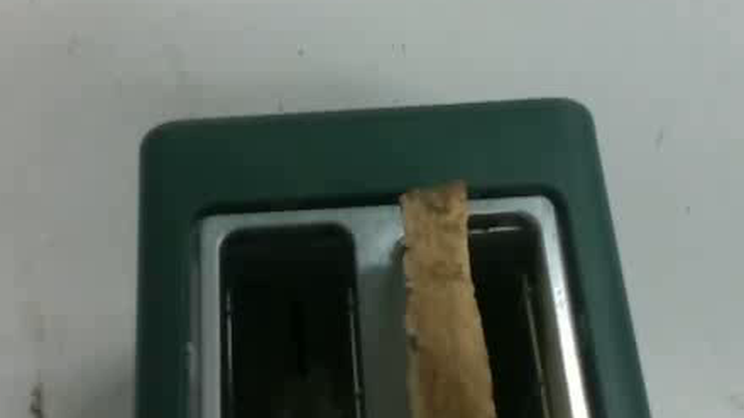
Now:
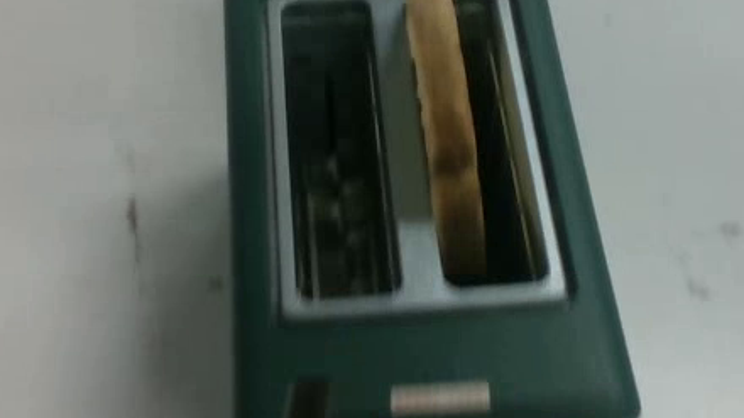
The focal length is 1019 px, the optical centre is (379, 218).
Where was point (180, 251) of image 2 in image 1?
out of view
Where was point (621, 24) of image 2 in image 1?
[678, 139]
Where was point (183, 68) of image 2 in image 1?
[114, 191]
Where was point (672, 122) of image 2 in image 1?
out of view
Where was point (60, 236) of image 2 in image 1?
out of view
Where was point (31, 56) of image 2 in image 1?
out of view
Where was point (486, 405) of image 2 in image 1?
out of view
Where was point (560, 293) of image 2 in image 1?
out of view
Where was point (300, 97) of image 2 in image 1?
[252, 322]
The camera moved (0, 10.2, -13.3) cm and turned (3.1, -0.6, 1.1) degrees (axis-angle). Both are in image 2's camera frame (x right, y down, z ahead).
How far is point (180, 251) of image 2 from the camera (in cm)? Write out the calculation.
Same point in image 1: out of view, so can't triangulate
Depth by eye ≈ 52.9 cm
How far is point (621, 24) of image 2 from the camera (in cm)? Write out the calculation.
Same point in image 1: (678, 139)
Lens distortion: small
With the camera's turn undone = (678, 139) rotated by (-3.1, 0.6, -1.1) degrees = (688, 188)
Parallax in y = 188 - 24 = 164 px
Pixels from centre = 188 - 218 = -30 px
Depth = (focal length × move down - pixels from centre × move ahead) / parallax = (1019 × 10.2 - (-30) × (-13.3)) / 164 = (10393.8 - 399) / 164 = 9994.8 / 164 = 60.9 cm
